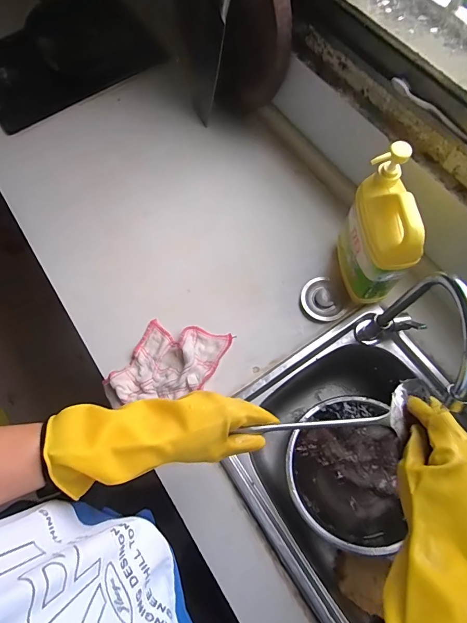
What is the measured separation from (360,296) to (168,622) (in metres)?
0.51

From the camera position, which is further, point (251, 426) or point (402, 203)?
point (402, 203)

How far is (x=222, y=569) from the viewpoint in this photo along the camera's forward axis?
54.0 cm

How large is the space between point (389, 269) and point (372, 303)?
5.71 inches

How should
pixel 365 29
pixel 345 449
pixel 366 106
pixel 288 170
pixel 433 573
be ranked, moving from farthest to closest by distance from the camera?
pixel 288 170
pixel 345 449
pixel 366 106
pixel 365 29
pixel 433 573

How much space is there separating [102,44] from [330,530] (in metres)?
1.12

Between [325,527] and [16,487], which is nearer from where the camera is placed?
[16,487]

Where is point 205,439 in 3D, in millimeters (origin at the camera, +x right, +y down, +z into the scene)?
(-30, 136, 404)

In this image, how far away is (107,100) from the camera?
0.90 m

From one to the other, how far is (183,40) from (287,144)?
1.154 ft

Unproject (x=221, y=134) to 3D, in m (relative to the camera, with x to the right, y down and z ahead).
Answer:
(-0.026, -0.399, 0.853)

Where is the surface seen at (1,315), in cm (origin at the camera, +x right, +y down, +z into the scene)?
(-109.7, 1.8, 179.1)

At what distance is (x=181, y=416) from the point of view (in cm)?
40.7

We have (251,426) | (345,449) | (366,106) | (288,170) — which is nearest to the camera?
(251,426)

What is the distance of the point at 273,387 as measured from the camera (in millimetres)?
641

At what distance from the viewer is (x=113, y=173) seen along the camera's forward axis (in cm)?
92.9

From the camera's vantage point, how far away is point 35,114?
2.968 ft

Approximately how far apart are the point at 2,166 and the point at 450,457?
1.04 meters

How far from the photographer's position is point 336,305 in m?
0.67

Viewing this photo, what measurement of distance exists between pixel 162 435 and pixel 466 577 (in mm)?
304

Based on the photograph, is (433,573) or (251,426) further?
(251,426)

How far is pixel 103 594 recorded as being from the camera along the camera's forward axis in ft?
1.00

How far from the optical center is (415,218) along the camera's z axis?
0.48 metres
